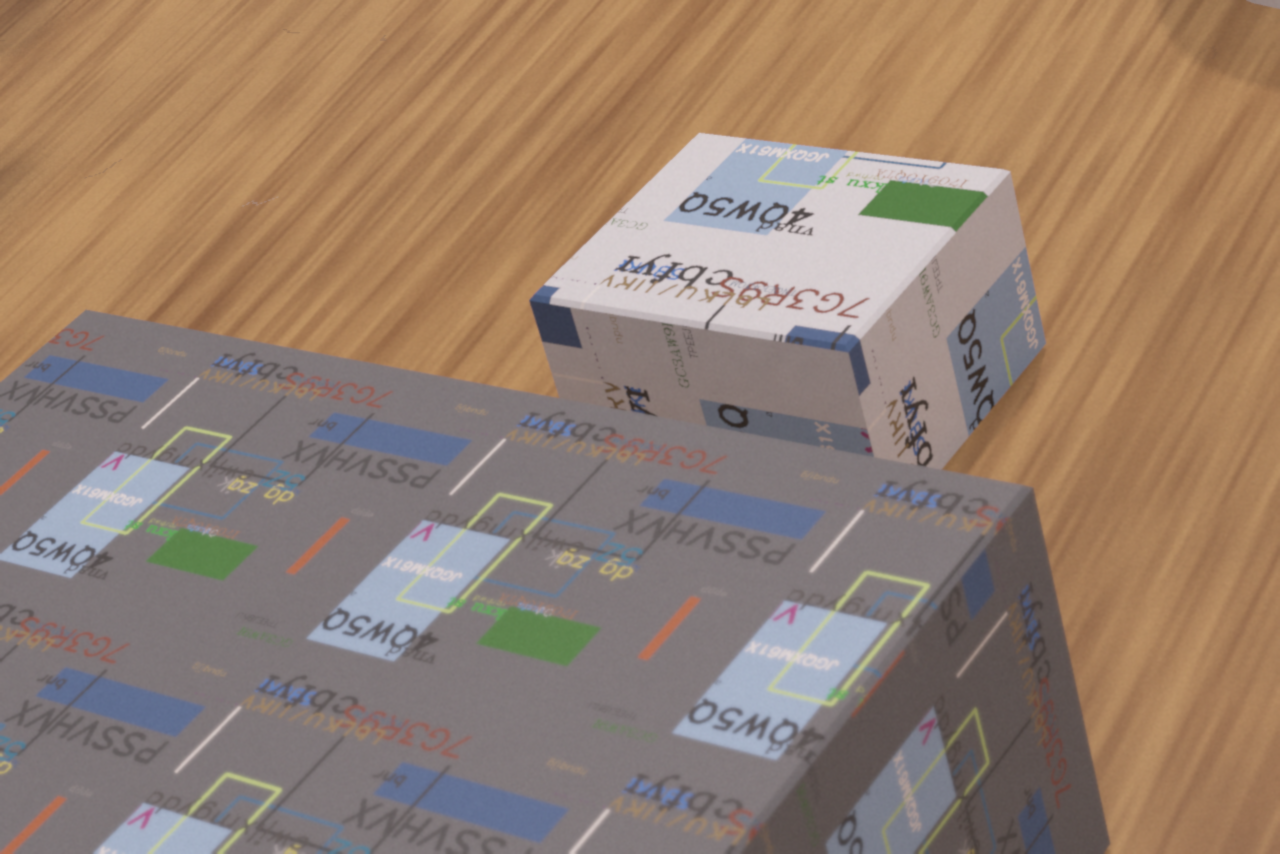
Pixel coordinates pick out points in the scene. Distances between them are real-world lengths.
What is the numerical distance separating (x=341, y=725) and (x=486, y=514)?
0.042m

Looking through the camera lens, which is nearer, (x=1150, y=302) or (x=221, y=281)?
(x=1150, y=302)

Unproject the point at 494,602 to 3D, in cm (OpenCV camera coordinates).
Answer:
(-1.9, 2.2, 40.4)

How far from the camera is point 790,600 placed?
389 mm

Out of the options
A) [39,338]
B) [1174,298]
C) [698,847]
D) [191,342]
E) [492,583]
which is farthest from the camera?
[39,338]

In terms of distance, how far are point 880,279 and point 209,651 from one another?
0.448 ft

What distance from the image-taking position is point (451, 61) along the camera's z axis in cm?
67.6

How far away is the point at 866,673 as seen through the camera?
1.228ft

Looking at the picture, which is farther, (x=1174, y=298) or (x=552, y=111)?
(x=552, y=111)

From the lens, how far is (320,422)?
450 mm

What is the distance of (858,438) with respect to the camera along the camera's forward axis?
493 millimetres

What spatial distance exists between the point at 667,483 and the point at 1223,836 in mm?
90

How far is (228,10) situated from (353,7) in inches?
1.32

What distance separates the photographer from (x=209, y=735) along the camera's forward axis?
0.396 metres

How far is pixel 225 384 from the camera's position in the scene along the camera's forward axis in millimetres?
465

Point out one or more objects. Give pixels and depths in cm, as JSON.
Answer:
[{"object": "box", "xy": [802, 299], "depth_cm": 49.6}]

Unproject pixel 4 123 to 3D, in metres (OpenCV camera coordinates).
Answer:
(-0.141, -0.067, 0.705)

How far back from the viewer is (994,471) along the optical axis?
50.8 cm
